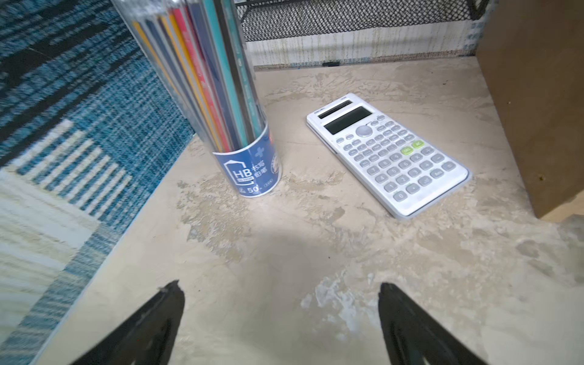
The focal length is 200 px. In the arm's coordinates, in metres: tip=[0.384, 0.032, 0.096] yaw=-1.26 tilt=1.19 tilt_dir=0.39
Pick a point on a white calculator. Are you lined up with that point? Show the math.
White calculator: at (402, 169)
Spot straight below the gripper: (303, 321)
Offset right in the image ≈ 0.105 m
Offset up in the image ≈ 0.109 m
Image right, in the arm's axes = (cos(yaw), sin(yaw)) = (cos(-1.26), sin(-1.26)) = (0.306, -0.952)
Image up, in the arm's axes = (-sin(yaw), cos(yaw)) = (0.952, 0.306)
Move = offset right · image right + offset up · image up = 0.105 · (0.306, -0.952) + 0.109 · (0.952, 0.306) = (0.136, -0.067) m
Target = tip + move = (0.384, 0.032) + (0.136, -0.067) = (0.520, -0.035) m
Distance to move = √(0.136² + (-0.067)²) = 0.152 m
Lined up (within 0.02 m)? 0.152 ≥ 0.02, so no
